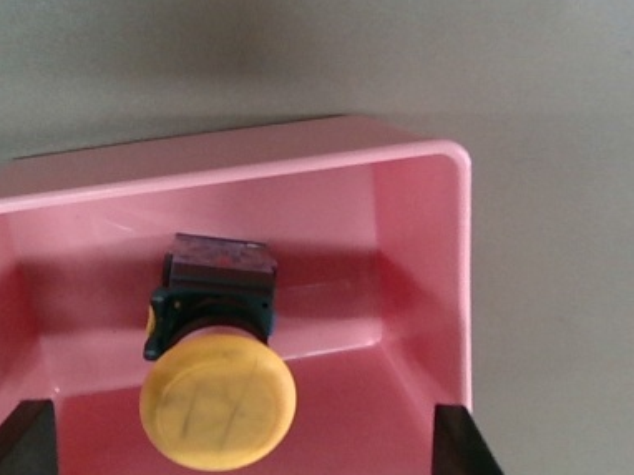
Would you mind estimating how wide the yellow button at pixel 219,391 is? -> 0.038 metres
Estimate the distance that separates the yellow button at pixel 219,391 and the pink bin at pixel 14,284. -> 0.097 metres
So which is further, the yellow button at pixel 219,391 or the pink bin? -> the pink bin
